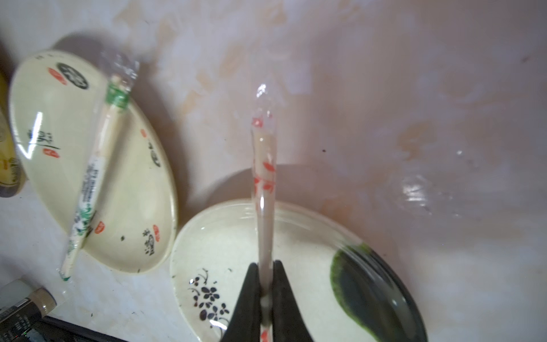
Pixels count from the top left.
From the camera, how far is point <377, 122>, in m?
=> Roughly 0.081 meters.
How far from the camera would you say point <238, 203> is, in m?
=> I'd estimate 0.100 meters.
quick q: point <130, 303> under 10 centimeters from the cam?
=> nope
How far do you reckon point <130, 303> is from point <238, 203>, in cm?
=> About 20.4 centimeters, straight-line.
